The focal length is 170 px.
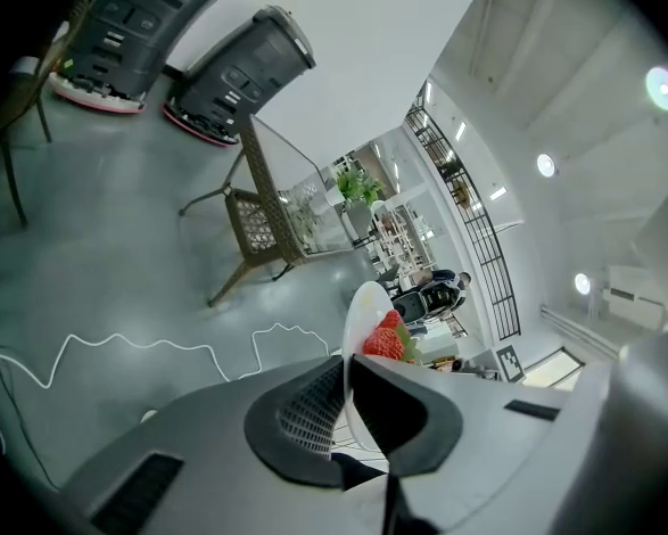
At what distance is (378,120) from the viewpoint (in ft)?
8.237

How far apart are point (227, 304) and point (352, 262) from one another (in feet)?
8.517

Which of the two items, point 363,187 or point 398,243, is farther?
point 398,243

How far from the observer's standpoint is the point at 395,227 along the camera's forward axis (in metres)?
4.755

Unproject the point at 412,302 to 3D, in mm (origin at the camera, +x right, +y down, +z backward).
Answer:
(943, 419, -1919)

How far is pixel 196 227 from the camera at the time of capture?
33.58 inches

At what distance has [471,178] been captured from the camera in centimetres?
413.5

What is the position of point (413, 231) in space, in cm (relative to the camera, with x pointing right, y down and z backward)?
(231.6, -106.7, -467.1)

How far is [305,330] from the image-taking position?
1354 mm

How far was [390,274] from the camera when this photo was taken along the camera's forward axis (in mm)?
2458

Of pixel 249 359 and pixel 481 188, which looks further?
pixel 481 188

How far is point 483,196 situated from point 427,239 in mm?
2410

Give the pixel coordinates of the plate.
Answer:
[361, 309]

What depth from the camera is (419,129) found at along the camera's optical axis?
14.056 ft

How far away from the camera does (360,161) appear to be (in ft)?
17.813

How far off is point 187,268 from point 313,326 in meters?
1.063

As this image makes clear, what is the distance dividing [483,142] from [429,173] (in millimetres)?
2463
